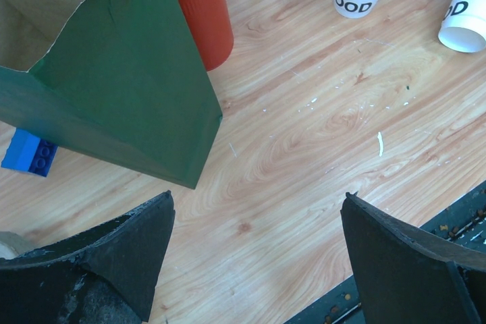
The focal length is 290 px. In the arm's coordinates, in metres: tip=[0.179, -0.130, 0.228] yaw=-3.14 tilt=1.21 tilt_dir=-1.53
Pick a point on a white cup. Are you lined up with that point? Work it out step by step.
White cup: pixel (474, 20)
Spot straight below the gripper: (270, 234)
Offset right in the picture ≈ 0.255 m
Offset up in the picture ≈ 0.256 m
Picture right, in the arm's axes = (cos(yaw), sin(yaw)) = (cos(-3.14), sin(-3.14)) = (-1.000, -0.002)
Picture up, in the arm's axes = (-sin(yaw), cos(yaw)) = (0.002, -1.000)
Move = offset right × picture right + offset up × picture up = 0.255 × (-1.000, -0.002) + 0.256 × (0.002, -1.000) = (-0.254, -0.257) m
Target = tip + move = (0.179, -0.130) + (-0.254, -0.257) = (-0.075, -0.387) m
Distance to move = √((-0.254)² + (-0.257)²) = 0.361 m
Lined up (within 0.02 m)? 0.361 ≥ 0.02, so no
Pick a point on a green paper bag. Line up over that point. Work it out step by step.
Green paper bag: pixel (89, 75)
Spot straight below the gripper: (270, 234)
Offset right in the picture ≈ -0.088 m
Offset up in the picture ≈ 0.061 m
Picture right, in the arm's axes = (cos(yaw), sin(yaw)) = (cos(-3.14), sin(-3.14)) = (-1.000, -0.002)
Picture up, in the arm's axes = (-sin(yaw), cos(yaw)) = (0.002, -1.000)
Move = offset right × picture right + offset up × picture up = -0.088 × (-1.000, -0.002) + 0.061 × (0.002, -1.000) = (0.088, -0.061) m
Target = tip + move = (0.179, -0.130) + (0.088, -0.061) = (0.267, -0.191) m
Distance to move = √(0.088² + (-0.061)²) = 0.107 m
Lined up to begin with (within 0.02 m)? 0.107 ≥ 0.02, so no
